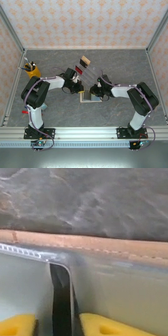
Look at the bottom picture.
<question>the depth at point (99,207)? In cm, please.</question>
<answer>around 8.4 cm</answer>
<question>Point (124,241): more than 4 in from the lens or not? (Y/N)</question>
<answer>N</answer>
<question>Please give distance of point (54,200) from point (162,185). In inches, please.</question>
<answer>around 1.3 in</answer>
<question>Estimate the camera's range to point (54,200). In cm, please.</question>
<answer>around 9.3 cm</answer>
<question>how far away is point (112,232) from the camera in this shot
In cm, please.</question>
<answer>around 8.5 cm</answer>
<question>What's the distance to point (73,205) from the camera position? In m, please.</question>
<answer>around 0.090 m</answer>
